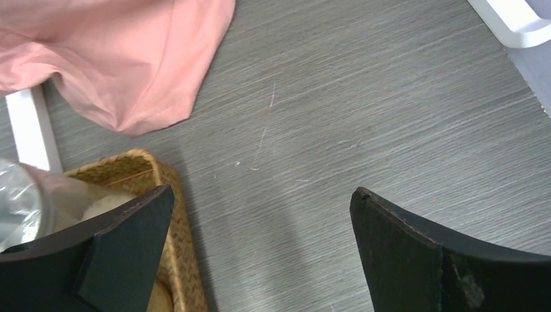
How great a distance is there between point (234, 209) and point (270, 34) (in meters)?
0.195

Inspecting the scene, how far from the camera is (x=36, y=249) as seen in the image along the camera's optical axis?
0.071m

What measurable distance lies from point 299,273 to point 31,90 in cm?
34.2

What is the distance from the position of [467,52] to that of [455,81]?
0.036m

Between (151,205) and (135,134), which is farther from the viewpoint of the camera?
(135,134)

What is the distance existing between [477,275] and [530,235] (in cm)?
28.2

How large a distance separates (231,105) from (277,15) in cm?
11.9

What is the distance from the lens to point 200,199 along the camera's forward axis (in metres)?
0.302

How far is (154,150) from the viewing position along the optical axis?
1.046 feet

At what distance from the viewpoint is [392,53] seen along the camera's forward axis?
0.327 m

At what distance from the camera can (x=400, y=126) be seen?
30.7 cm

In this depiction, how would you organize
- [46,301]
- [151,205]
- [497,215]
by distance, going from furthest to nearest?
[497,215] > [151,205] > [46,301]

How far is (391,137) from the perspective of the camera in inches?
11.98

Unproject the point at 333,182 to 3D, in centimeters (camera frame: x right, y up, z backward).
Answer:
(5.5, -2.6, -29.7)

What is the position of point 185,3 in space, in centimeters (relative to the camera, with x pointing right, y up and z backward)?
(-10.0, 16.8, -33.7)

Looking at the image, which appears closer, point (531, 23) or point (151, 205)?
point (151, 205)

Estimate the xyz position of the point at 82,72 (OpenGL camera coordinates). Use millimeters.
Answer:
(-179, 77, -279)

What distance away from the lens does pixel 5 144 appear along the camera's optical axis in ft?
1.091

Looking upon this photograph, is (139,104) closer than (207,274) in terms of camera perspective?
No

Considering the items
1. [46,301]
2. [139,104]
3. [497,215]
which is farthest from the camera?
[139,104]

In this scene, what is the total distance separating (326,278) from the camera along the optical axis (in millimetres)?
276

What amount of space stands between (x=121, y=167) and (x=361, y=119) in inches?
9.22

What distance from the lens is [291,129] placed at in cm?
31.4
